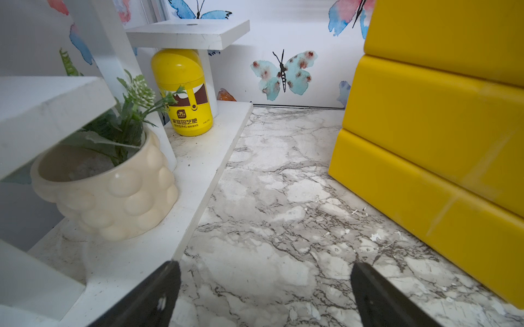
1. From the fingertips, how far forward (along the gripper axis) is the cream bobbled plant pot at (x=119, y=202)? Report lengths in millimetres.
approx. 73 mm
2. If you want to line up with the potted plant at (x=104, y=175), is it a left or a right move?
left
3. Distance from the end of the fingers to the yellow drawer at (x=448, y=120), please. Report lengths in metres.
approx. 0.169 m
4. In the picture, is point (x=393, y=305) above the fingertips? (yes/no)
no
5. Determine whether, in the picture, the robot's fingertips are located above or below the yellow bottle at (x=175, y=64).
below
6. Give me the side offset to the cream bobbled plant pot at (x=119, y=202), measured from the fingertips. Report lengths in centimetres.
left 13.2 cm
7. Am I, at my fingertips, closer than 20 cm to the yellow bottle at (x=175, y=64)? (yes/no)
no
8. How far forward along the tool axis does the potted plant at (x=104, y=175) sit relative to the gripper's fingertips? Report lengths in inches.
approx. 2.7 in
